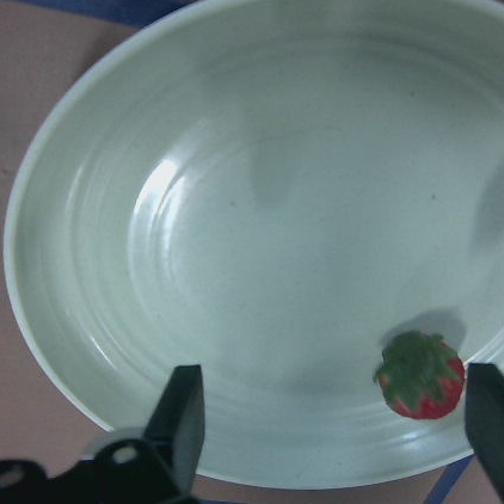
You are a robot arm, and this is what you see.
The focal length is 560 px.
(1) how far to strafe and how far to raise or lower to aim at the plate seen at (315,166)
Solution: 0.6 cm to the left; 6.1 cm up
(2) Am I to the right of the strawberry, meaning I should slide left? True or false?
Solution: False
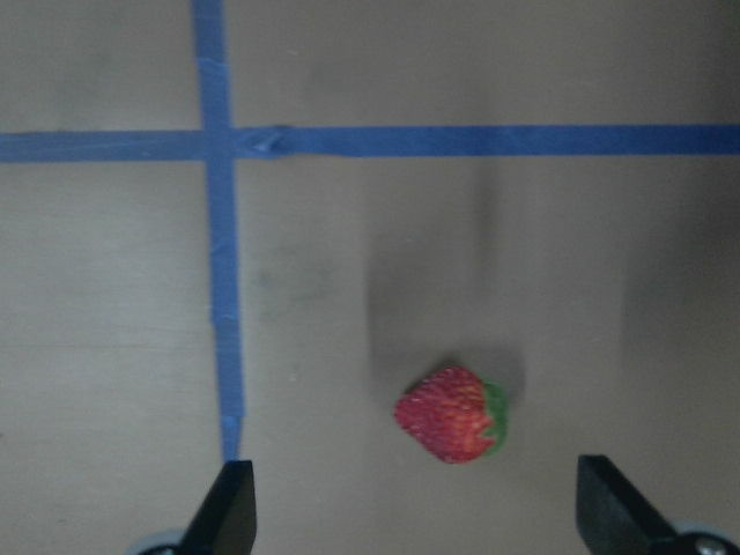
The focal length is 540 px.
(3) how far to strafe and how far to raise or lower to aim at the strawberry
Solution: 1.5 cm to the right; 1.2 cm up
